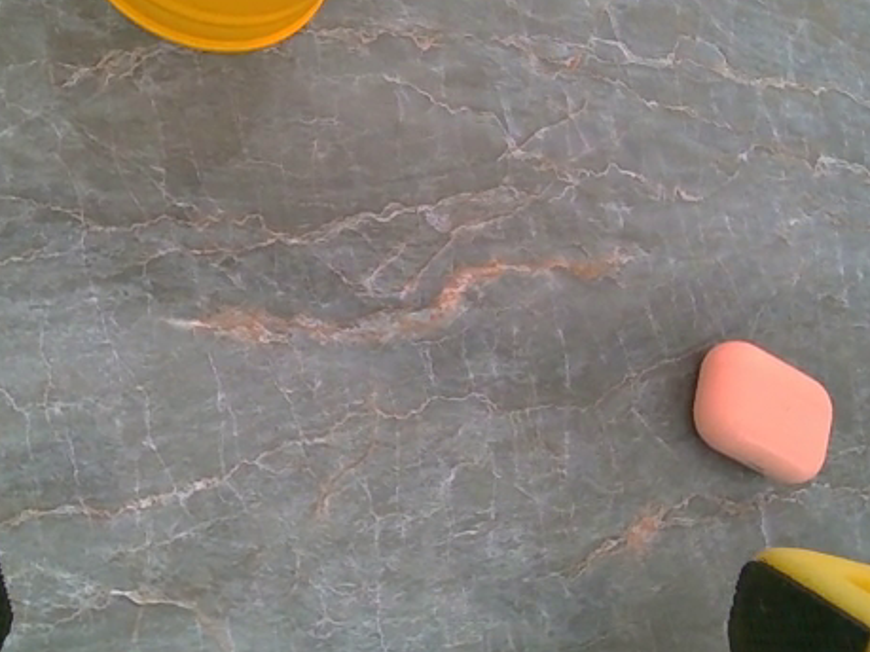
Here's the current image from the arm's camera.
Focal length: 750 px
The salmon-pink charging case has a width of 5.8 cm.
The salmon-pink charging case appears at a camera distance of 28.1 cm.
